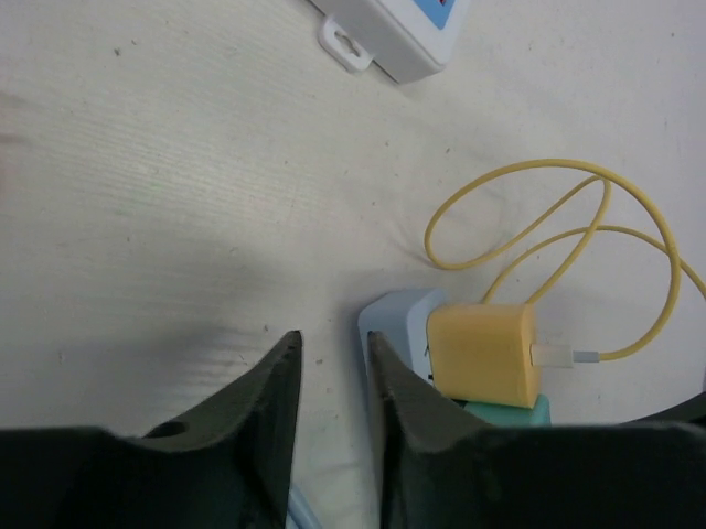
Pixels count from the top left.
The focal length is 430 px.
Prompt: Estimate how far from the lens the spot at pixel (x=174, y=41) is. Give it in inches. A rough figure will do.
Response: 6 inches

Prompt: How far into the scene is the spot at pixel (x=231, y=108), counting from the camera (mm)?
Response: 166 millimetres

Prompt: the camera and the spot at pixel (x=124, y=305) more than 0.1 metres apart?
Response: yes

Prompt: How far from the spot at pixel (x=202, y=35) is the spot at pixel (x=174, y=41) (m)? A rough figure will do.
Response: 0.01 metres

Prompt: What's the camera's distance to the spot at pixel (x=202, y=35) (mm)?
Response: 157 millimetres

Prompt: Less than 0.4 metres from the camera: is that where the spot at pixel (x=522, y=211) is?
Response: yes

